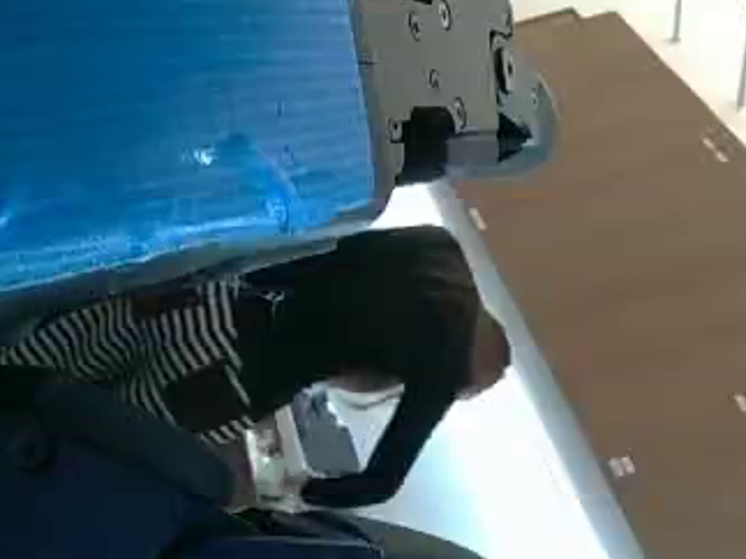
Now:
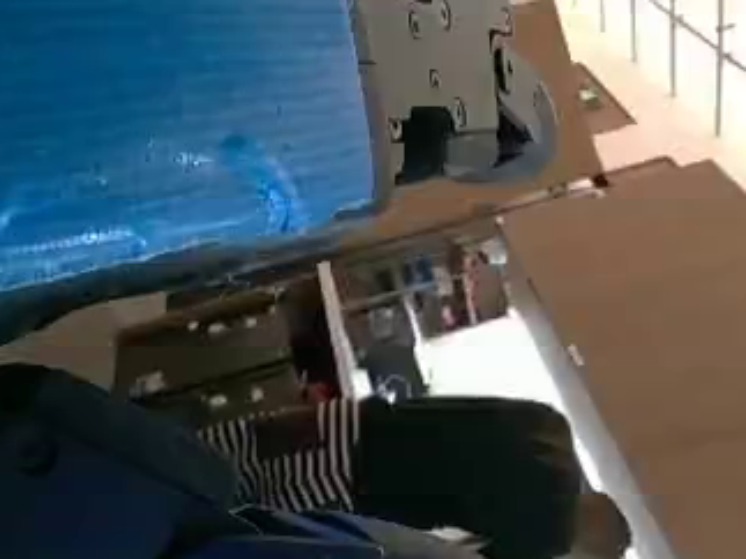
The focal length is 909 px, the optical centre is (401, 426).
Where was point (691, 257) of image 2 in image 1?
[594, 115]
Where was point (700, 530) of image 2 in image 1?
[600, 393]
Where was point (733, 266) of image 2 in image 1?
[635, 125]
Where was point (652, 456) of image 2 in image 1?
[554, 320]
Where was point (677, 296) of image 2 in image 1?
[580, 157]
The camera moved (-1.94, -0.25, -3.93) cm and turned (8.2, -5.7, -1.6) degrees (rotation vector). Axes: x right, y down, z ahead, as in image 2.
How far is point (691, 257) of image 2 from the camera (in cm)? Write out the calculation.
Match in image 1: (594, 115)
Lens distortion: small
With the camera's turn undone = (594, 115) rotated by (-8.2, 5.7, 1.6) degrees = (689, 255)
Shift in x = 689 - 691 = -2 px, too small to triangulate
Depth ≈ 312.0 cm
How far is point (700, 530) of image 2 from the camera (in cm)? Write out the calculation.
Match in image 1: (600, 393)
Lens distortion: small
With the camera's turn undone = (600, 393) rotated by (-8.2, 5.7, 1.6) degrees = (698, 532)
Shift in x = 698 - 700 = -2 px, too small to triangulate
Depth ≈ 238.1 cm
